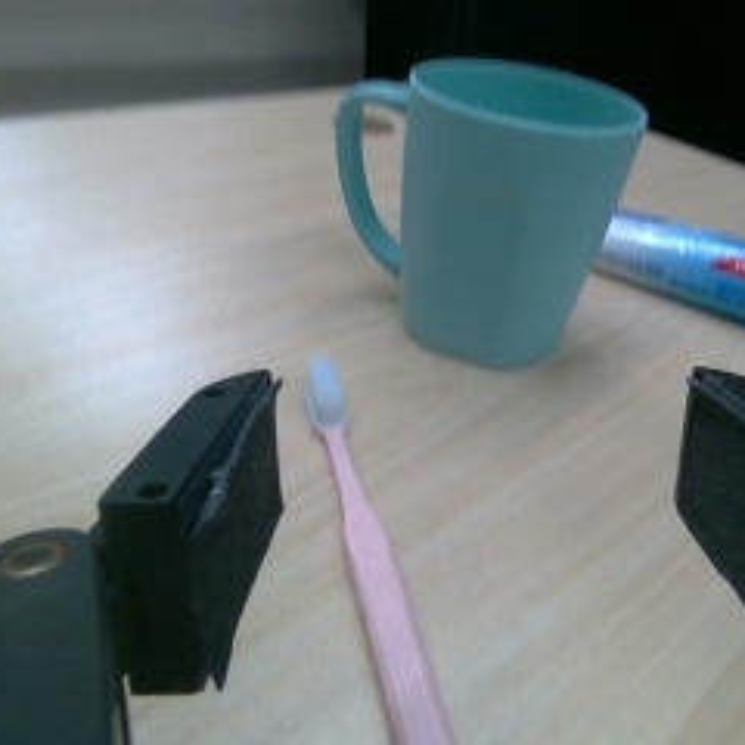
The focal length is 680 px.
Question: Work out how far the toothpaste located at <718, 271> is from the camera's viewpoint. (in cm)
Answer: around 32.7 centimetres

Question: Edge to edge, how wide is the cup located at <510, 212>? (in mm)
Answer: around 110 millimetres

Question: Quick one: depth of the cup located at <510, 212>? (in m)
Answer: around 0.230 metres

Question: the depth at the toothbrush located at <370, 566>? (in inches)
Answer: around 7.4 inches

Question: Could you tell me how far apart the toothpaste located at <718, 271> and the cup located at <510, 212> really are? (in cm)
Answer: around 15.0 centimetres

